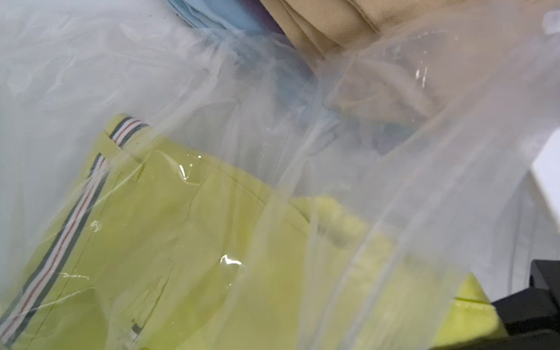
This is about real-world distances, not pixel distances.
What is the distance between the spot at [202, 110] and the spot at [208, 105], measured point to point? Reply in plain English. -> ~8 mm
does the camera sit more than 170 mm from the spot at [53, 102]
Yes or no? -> Yes
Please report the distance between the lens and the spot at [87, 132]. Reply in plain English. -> Close to 333 mm.
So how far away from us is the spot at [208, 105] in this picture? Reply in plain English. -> 341 mm or so.
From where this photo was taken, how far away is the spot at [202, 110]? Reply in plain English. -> About 339 mm from the camera.
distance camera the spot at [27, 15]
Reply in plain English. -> That's 371 mm.
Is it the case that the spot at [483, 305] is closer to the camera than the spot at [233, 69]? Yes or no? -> Yes
